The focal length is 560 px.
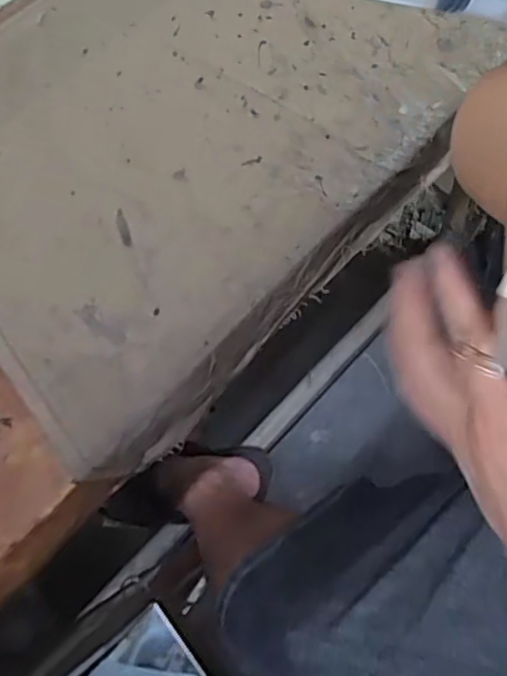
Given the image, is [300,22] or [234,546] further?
[234,546]

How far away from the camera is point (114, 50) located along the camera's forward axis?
0.374m

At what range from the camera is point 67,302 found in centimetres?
35.7

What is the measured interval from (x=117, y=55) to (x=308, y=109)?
14.2 cm

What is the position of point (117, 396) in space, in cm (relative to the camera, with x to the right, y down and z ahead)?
(-6.7, 2.1, 34.2)

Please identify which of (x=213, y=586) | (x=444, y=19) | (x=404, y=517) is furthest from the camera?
(x=213, y=586)

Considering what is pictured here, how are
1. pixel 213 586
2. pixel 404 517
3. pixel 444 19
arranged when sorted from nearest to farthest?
pixel 444 19, pixel 404 517, pixel 213 586

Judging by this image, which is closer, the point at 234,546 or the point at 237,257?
the point at 237,257

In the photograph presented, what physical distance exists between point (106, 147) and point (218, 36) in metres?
0.107

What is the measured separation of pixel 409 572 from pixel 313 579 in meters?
0.072

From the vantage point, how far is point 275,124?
0.344m

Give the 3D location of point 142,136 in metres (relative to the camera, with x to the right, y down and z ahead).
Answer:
(-0.072, -0.133, 0.363)

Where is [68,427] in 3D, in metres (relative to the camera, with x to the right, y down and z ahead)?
(-0.091, 0.035, 0.349)

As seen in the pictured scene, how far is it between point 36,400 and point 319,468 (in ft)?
2.257

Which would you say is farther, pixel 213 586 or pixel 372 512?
pixel 213 586

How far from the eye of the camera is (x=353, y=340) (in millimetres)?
887

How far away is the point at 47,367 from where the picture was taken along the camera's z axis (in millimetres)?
355

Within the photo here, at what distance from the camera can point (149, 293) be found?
1.141 ft

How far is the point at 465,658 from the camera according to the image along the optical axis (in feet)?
1.341

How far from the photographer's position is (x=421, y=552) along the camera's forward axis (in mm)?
438

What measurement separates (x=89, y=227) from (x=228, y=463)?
1.709 feet

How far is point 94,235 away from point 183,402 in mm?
111

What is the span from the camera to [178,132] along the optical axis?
358 millimetres
